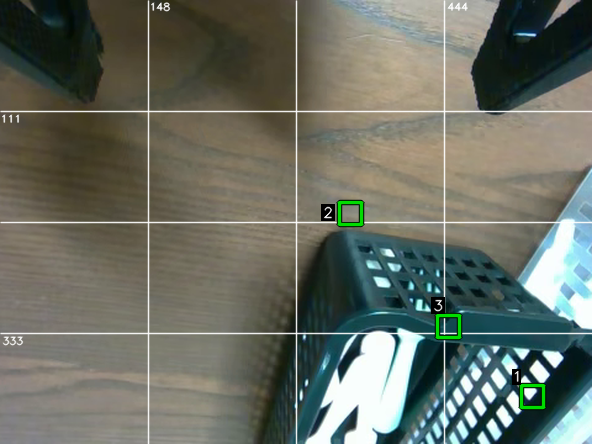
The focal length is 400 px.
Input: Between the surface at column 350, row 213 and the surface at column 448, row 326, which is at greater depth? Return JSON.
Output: {"result": "surface at column 350, row 213"}
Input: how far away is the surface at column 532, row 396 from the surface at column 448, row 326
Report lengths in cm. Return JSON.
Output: {"result_cm": 10.6}
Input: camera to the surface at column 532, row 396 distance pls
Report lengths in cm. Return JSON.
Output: {"result_cm": 20.7}
